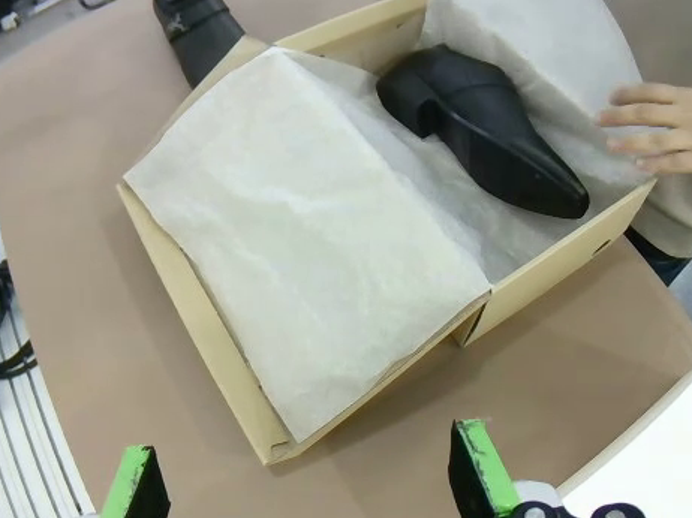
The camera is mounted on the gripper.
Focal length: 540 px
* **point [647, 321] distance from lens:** 49 cm
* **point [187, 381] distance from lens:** 47 cm
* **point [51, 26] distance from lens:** 231 cm
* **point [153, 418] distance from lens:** 46 cm
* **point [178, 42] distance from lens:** 64 cm
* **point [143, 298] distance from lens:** 52 cm
